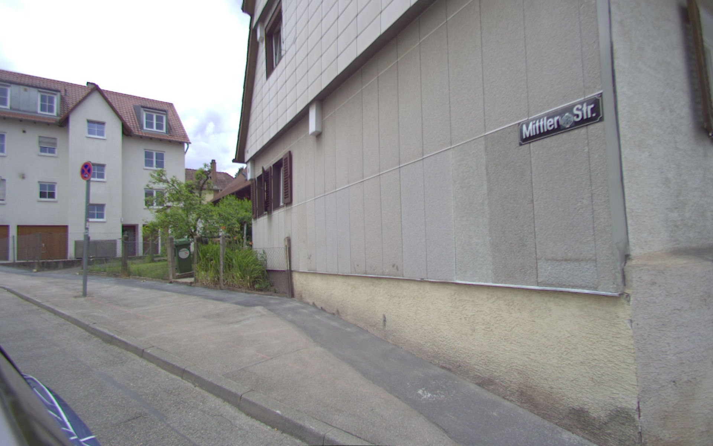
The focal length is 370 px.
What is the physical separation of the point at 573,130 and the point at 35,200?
28898mm

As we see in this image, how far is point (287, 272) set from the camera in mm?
7428

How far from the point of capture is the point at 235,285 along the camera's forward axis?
843 centimetres

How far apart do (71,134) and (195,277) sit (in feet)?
64.4

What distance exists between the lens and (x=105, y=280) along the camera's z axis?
11.5 metres

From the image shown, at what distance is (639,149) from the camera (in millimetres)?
2411

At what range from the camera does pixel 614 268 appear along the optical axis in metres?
2.29

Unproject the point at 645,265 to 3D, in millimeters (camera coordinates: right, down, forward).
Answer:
(1788, 261, 2250)

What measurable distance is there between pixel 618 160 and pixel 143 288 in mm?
10762

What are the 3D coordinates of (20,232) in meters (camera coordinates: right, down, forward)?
(-19.76, 0.65, 22.18)

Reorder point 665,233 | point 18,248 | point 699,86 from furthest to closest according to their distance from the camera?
1. point 18,248
2. point 699,86
3. point 665,233

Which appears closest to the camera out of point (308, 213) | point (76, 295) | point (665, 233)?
point (665, 233)

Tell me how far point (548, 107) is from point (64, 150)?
2909 cm

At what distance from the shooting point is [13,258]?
21.7 metres

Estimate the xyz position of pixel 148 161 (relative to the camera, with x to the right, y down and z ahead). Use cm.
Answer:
(-1624, -471, 2968)

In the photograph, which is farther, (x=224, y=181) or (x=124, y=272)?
(x=224, y=181)

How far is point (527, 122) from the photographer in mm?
2772

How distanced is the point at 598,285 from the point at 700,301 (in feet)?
1.82

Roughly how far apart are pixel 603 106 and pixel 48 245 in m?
29.0

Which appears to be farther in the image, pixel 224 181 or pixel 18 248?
pixel 224 181

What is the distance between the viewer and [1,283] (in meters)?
12.3

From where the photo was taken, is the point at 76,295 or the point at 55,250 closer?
the point at 76,295

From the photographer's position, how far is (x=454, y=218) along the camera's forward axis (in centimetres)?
348
